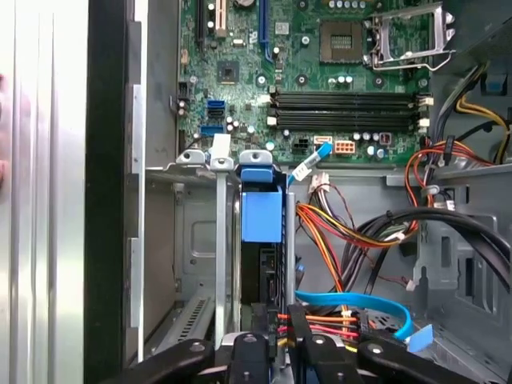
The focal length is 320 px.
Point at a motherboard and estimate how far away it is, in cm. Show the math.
Location: (276, 74)
Endpoints: (178, 83), (428, 83)
Size in the image = 428 - 178 = 250 px
True size ≈ 24.1 cm
Depth = focal length * true size / size in the image = 320 * 24.1 / 250 = 30.8 cm
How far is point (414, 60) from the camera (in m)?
0.30
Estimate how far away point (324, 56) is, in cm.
30.6
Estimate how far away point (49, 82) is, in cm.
32.5
